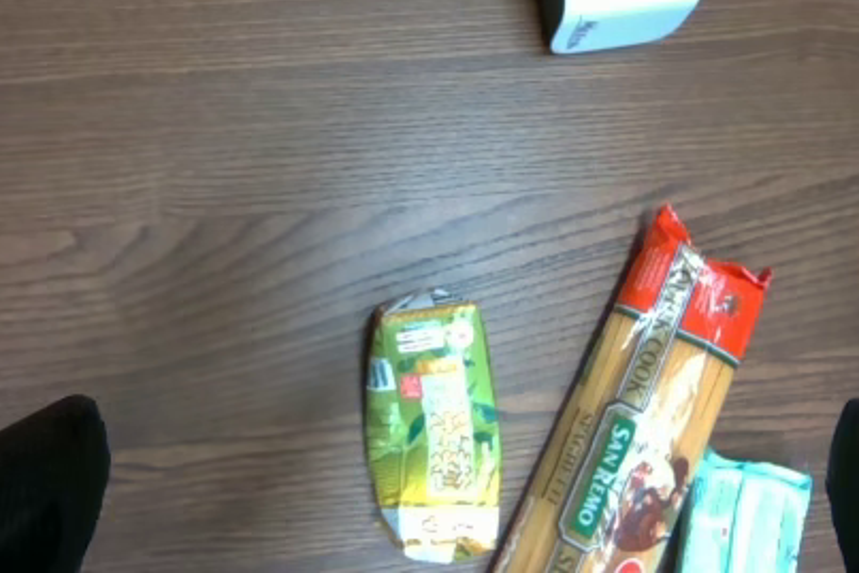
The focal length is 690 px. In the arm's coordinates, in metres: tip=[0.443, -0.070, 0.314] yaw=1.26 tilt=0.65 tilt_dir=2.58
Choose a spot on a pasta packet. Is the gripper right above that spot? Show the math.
Pasta packet: at (429, 384)
Going straight down, the gripper lands at: (354, 340)
Offset right in the picture ≈ 0.040 m
Offset up in the picture ≈ -0.022 m
Picture right, in the arm's axes = (cos(yaw), sin(yaw)) = (cos(1.26), sin(1.26)) = (0.306, 0.952)
Picture up, in the arm's axes = (-sin(yaw), cos(yaw)) = (-0.952, 0.306)
Move = offset right · picture right + offset up · picture up = 0.040 · (0.306, 0.952) + (-0.022) · (-0.952, 0.306) = (0.033, 0.031) m
Goal = tip + move = (0.443, -0.070) + (0.033, 0.031) = (0.476, -0.039) m
Distance to move = √(0.033² + 0.031²) = 0.045 m
Lined up (within 0.02 m)? 0.045 ≥ 0.02, so no
